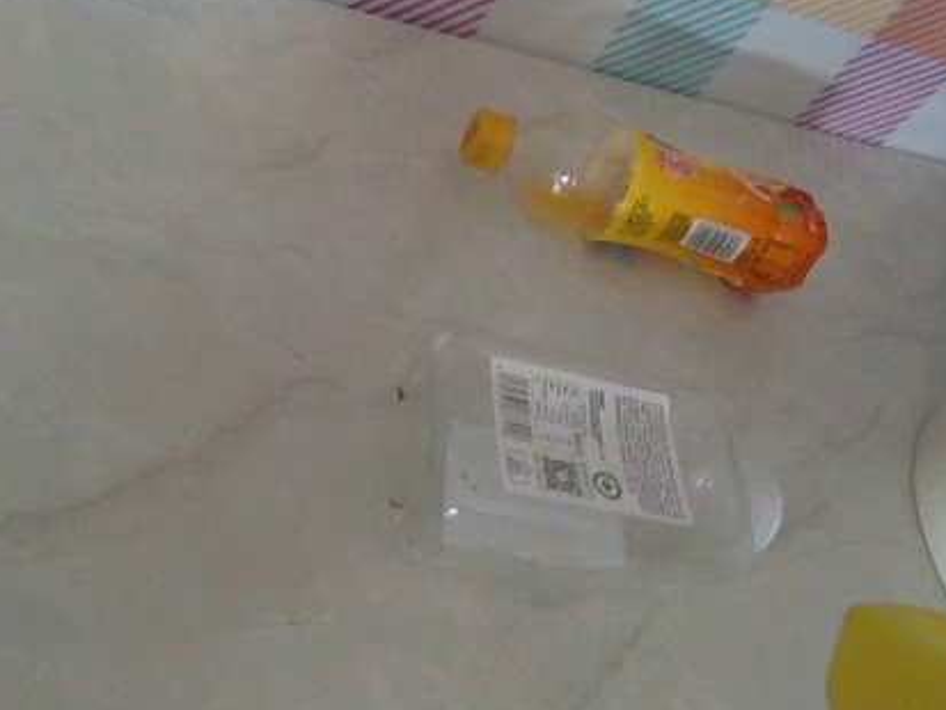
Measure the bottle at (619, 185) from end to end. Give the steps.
True span ≈ 20.6 cm
Edges: (463, 136), (823, 251)
Span in the image = √((823 - 463)² + (251 - 136)²) = 378 px
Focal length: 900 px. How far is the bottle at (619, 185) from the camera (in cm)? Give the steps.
Distance from the camera = focal length × true span / span in the image = 900 × 20.6 / 378 = 49.0 cm
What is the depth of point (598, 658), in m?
0.36
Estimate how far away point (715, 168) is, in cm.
48.1
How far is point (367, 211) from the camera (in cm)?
45.4
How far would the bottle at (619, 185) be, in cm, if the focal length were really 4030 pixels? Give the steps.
Distance from the camera = focal length × true span / span in the image = 4030 × 20.6 / 378 = 219.6 cm
